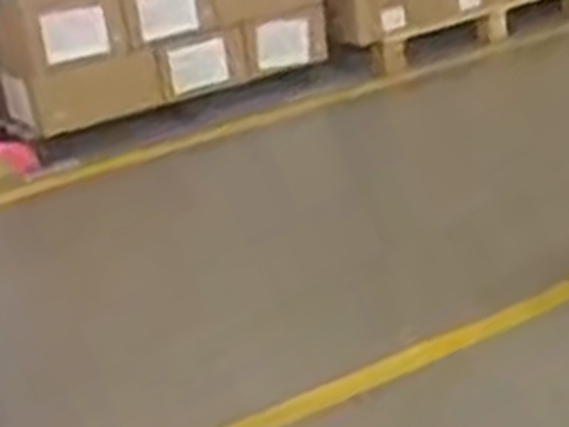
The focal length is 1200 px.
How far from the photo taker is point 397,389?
7.453 ft

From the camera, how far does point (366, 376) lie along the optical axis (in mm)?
2384

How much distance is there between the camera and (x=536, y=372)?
2312 mm

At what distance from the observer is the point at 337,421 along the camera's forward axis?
2230 mm

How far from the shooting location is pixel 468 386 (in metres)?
2.294

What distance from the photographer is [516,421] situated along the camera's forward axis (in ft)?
7.497
